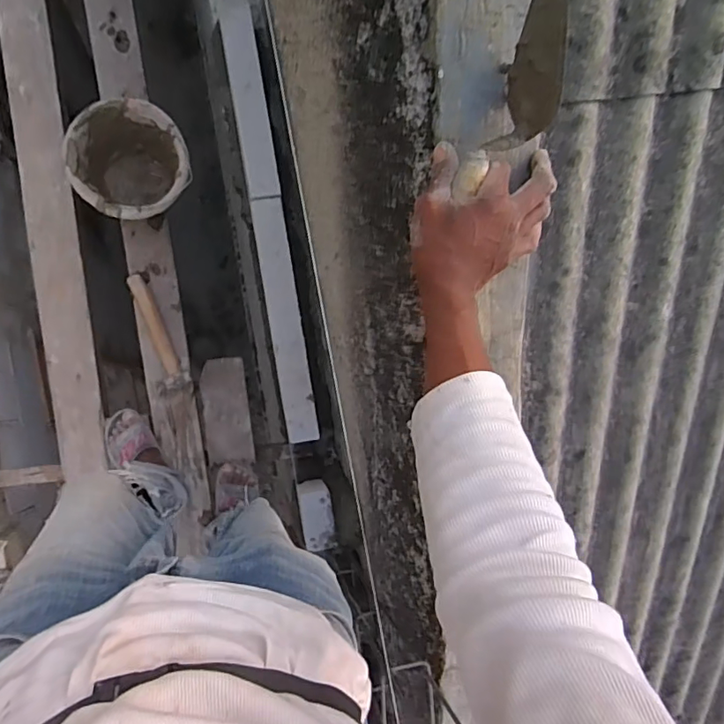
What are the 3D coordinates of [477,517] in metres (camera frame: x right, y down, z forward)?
(0.080, 0.110, 0.373)

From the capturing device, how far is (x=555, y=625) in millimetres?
293

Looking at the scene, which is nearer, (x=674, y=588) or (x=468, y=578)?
(x=468, y=578)

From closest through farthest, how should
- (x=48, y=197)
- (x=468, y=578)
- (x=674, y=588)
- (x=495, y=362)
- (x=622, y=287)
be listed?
(x=468, y=578), (x=495, y=362), (x=622, y=287), (x=674, y=588), (x=48, y=197)

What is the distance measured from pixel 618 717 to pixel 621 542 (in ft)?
2.548

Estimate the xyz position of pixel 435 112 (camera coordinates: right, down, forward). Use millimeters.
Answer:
(68, -237, 539)

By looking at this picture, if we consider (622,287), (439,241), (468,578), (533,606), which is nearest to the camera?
(533,606)

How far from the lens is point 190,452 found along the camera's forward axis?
1.357m

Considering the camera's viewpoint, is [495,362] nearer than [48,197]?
Yes

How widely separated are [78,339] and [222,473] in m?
0.489

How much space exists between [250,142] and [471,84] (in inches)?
38.93

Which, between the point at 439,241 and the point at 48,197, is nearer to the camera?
the point at 439,241

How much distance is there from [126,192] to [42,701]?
4.142 feet

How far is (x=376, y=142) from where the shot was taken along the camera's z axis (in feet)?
2.223

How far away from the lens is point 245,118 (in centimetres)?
137.5

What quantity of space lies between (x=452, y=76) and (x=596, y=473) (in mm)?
617

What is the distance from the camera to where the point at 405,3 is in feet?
1.752

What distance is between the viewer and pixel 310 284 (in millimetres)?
1489

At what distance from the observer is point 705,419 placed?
2.854 ft

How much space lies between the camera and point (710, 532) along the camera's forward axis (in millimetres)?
987

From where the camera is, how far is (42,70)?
1.351m

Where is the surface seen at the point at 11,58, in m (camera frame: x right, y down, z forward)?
(-0.863, -0.739, 1.336)

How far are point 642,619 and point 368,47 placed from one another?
110.4 cm
